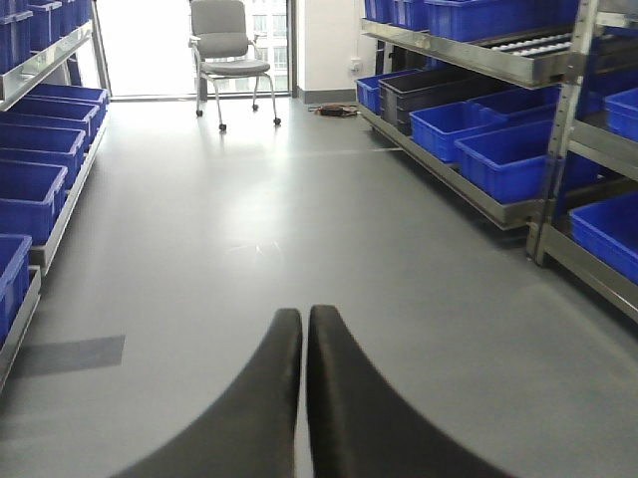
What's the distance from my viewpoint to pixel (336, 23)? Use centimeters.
413.2
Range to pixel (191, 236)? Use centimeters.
214.2
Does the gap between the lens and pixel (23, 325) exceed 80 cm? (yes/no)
Yes.
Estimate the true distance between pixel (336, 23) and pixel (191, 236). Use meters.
2.717
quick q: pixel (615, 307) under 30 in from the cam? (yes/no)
No.
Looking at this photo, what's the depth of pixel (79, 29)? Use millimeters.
2465
